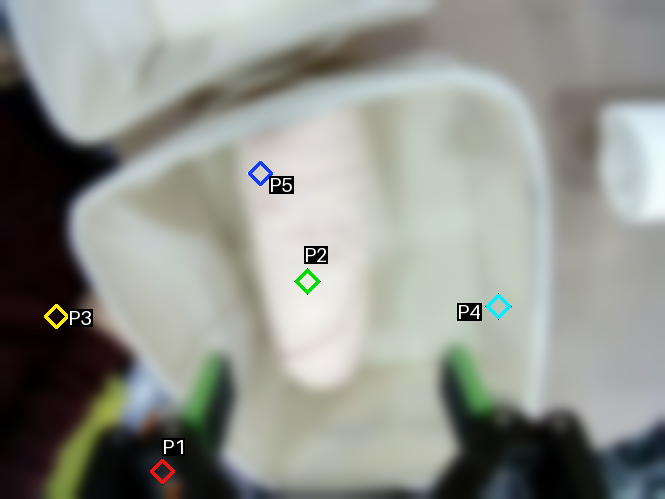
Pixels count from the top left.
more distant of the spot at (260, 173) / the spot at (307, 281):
the spot at (307, 281)
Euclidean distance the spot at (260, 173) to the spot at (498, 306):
19.5cm
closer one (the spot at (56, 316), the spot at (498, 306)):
the spot at (498, 306)
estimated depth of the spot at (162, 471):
8.7cm
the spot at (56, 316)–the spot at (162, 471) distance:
37.4cm
